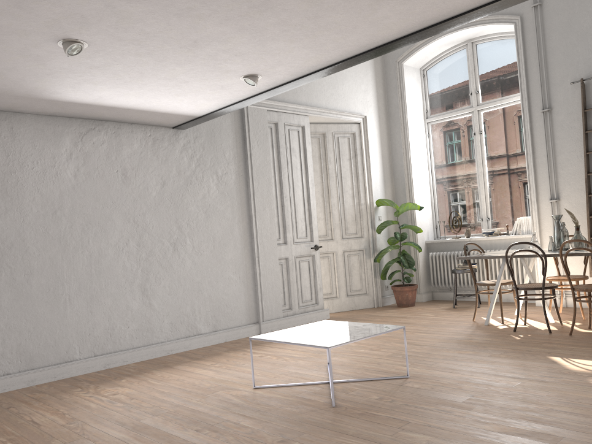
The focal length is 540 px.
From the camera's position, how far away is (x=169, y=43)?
11.8ft

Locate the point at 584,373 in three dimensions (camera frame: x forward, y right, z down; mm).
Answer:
(3871, 2058, 1084)

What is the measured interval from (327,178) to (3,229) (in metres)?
4.54

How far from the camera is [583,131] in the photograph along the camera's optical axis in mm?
6577

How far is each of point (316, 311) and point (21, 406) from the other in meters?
3.98

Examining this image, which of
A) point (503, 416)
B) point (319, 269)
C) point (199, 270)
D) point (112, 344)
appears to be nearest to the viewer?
point (503, 416)

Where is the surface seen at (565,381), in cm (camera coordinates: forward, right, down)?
(373, 185, 109)

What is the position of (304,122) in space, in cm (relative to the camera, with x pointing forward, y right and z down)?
(750, 12, -137)

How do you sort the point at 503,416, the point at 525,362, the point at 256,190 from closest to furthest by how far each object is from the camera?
the point at 503,416 → the point at 525,362 → the point at 256,190

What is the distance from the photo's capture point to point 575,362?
420 centimetres

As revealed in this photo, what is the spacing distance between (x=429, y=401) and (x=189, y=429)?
1.53m

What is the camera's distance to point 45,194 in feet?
16.6

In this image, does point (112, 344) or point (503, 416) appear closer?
point (503, 416)

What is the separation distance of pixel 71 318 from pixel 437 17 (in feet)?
13.4

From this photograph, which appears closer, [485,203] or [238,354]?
[238,354]

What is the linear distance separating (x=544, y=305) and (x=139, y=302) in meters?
4.10

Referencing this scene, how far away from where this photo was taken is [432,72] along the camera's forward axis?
876 centimetres

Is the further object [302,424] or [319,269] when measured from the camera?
[319,269]

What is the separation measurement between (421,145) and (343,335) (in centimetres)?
547

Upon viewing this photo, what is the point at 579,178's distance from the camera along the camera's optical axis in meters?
6.72

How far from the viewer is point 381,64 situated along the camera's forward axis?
8.77 metres

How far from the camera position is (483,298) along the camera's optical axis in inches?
313

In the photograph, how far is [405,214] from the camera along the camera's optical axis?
28.3 feet
